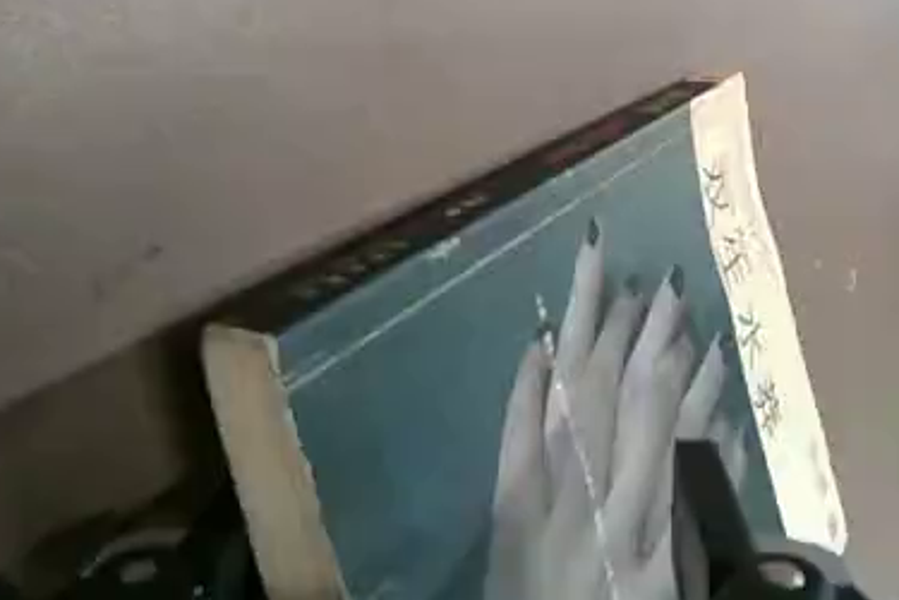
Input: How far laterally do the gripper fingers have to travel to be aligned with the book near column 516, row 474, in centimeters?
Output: right: 0.4 cm
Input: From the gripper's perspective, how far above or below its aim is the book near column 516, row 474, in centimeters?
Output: down: 0.2 cm
